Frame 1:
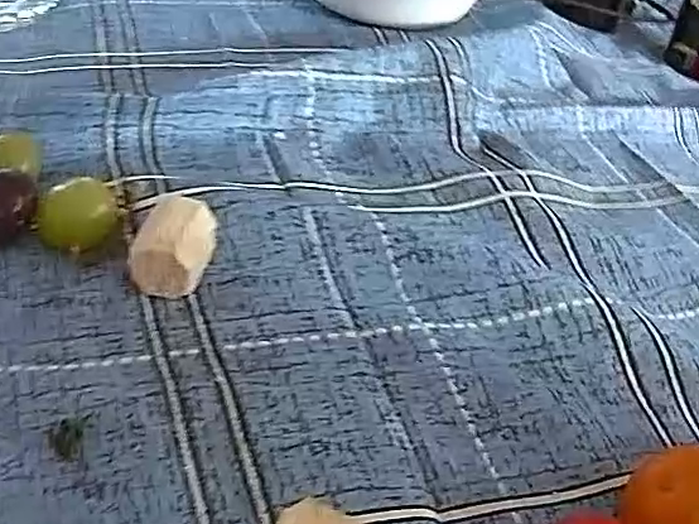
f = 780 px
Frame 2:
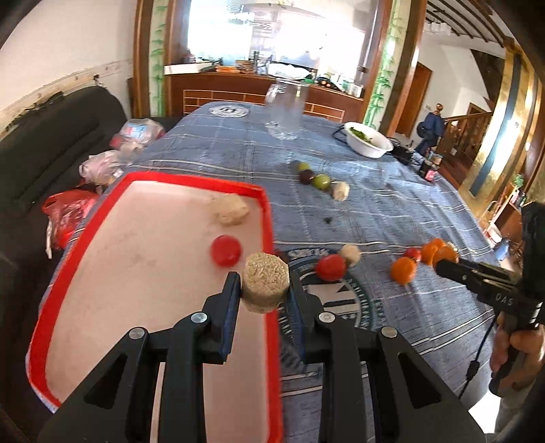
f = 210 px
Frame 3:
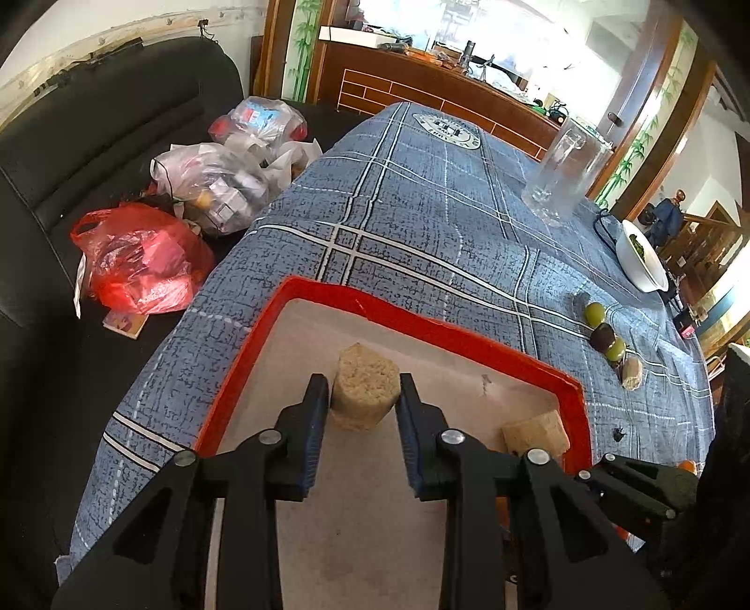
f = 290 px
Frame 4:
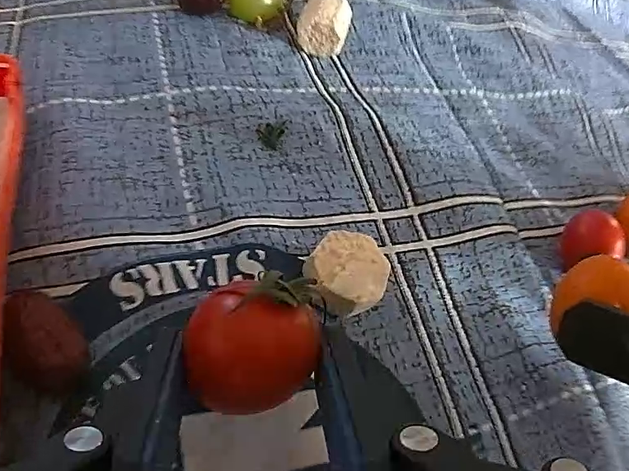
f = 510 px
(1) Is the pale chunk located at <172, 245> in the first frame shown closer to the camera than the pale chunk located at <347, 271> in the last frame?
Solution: no
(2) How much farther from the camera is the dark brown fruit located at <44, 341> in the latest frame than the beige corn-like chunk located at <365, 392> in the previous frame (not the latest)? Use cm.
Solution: 2.6
